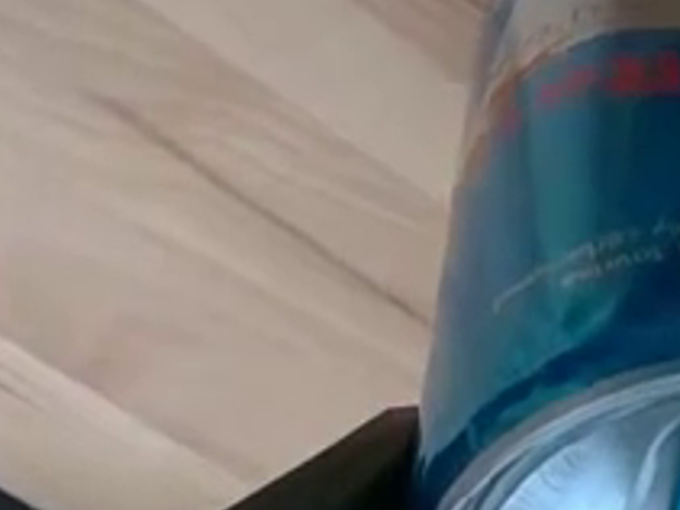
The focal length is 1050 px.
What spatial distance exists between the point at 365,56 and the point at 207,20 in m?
0.033

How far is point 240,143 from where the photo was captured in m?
0.236

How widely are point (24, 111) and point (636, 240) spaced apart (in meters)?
0.192

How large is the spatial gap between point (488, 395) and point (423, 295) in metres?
0.159

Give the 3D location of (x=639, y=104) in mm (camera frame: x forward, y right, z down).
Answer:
(102, 30, -15)

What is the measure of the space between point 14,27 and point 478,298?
176mm

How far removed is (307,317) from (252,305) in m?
0.013

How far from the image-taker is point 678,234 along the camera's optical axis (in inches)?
3.17

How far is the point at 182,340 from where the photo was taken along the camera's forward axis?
26.3 cm

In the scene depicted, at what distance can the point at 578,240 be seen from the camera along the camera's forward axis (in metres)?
0.085

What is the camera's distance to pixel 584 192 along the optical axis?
0.091m

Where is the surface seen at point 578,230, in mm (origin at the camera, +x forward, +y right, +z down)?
(87, 20, -2)

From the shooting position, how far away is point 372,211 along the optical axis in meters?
0.233

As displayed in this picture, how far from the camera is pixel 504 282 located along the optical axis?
3.50 inches

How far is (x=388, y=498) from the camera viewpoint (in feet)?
0.285

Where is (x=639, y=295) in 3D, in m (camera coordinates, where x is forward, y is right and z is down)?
(0.075, 0.022, 0.003)

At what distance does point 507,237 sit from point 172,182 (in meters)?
0.159

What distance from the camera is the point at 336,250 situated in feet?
0.785
